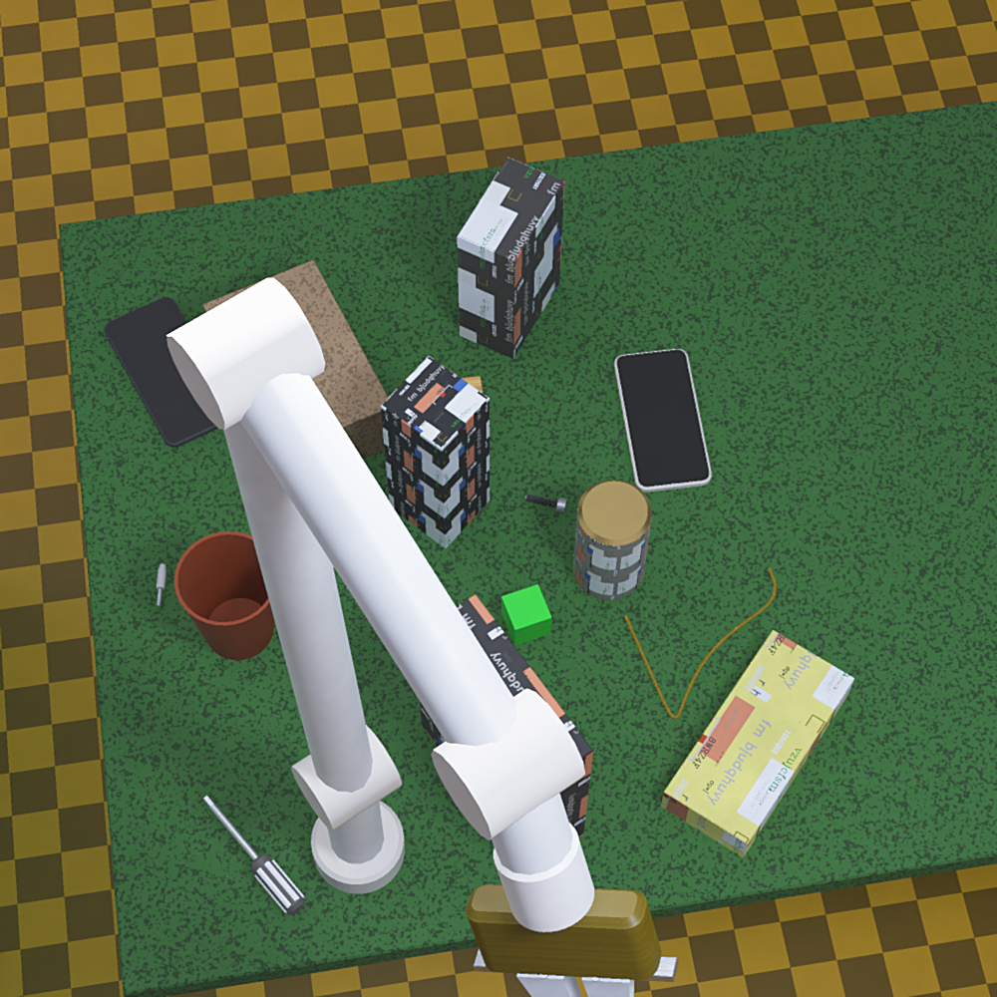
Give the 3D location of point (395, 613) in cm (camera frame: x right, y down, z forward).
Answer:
(-5.8, 6.4, 120.5)

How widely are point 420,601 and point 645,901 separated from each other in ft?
0.815

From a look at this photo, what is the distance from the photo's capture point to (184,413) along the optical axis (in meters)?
2.079

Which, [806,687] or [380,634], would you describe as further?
[806,687]

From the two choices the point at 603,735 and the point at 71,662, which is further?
the point at 71,662

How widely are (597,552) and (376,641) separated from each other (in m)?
0.226

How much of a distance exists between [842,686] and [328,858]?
47.8 cm

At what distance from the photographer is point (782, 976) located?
2.554m

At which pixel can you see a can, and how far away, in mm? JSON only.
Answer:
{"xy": [611, 538], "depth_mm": 1890}

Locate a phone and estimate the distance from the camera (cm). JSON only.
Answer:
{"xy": [158, 370], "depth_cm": 210.1}

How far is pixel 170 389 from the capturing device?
2091mm

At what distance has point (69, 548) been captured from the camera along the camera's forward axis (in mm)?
2812

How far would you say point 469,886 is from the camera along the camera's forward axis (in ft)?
6.137

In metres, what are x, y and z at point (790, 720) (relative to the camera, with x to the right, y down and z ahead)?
(0.257, 0.195, 1.901)

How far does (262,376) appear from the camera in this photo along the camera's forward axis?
1181mm

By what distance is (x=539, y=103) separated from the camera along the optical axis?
3149mm

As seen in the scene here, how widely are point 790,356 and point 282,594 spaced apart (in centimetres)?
85.5

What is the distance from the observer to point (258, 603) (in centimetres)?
199.0

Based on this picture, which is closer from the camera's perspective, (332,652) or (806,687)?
(332,652)
